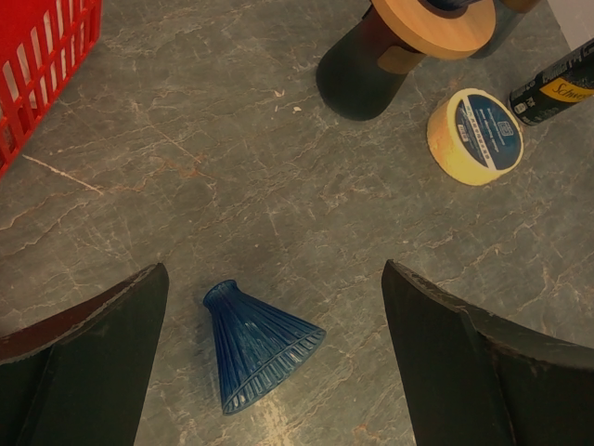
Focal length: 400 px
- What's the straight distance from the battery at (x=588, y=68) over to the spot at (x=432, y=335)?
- 49.1 cm
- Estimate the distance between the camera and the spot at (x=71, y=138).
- 33.2 cm
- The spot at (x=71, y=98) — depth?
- 34.1 cm
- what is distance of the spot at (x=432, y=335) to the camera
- 10.3 cm
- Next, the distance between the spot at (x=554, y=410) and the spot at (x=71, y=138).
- 37.0 cm
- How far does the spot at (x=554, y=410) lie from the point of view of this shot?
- 5.9 cm
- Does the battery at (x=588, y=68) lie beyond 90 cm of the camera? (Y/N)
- N
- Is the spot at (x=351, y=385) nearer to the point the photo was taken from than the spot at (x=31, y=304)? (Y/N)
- N
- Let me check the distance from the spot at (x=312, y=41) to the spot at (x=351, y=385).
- 36.7 cm
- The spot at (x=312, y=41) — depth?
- 45.7 cm
